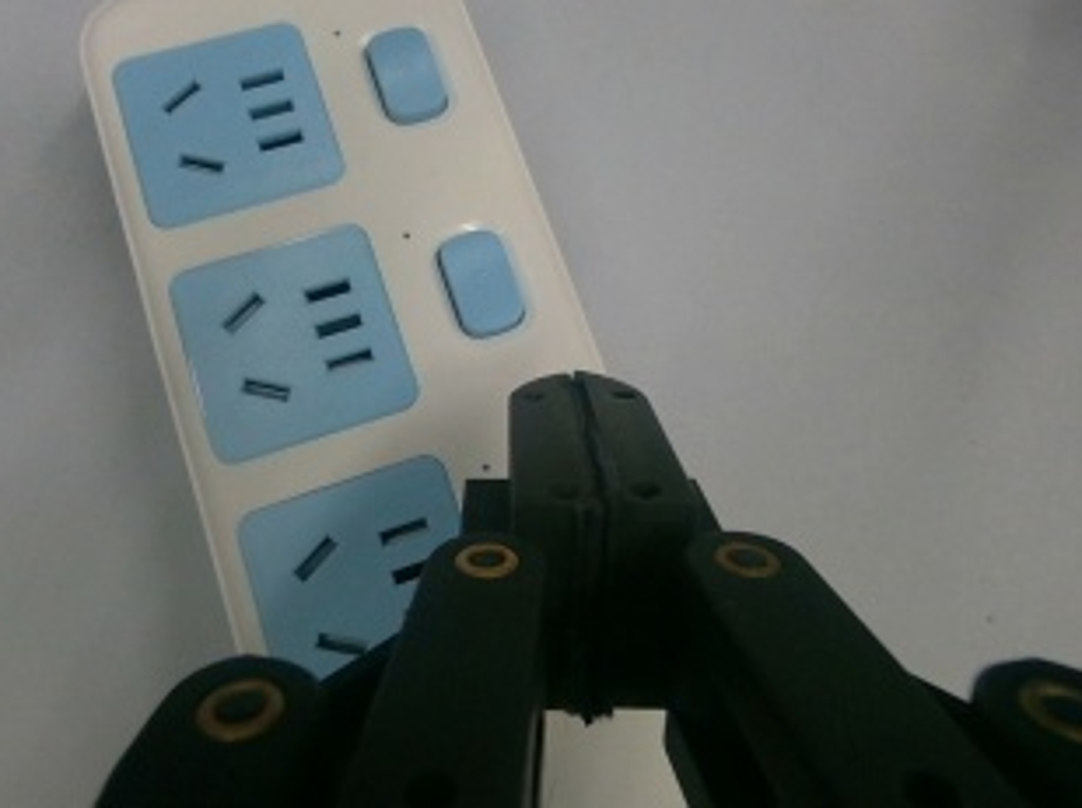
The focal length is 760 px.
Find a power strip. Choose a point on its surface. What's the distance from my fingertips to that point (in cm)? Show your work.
Where the fingertips would meet: at (565, 439), depth ≈ 11.4 cm
Power strip: at (358, 292), depth ≈ 13.1 cm
Forward = object depth - fingertip depth = 13.1 - 11.4 = 1.7 cm
Right of the fingertips ≈ -3.4 cm
Down from the fingertips ≈ -2.4 cm
Total distance = √(forward² + right² + down²) = √(1.7² + (-3.4)² + (-2.4)²) = 4.5 cm
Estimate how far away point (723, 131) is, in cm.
17.6
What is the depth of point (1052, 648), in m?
0.158
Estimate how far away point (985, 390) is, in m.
0.168
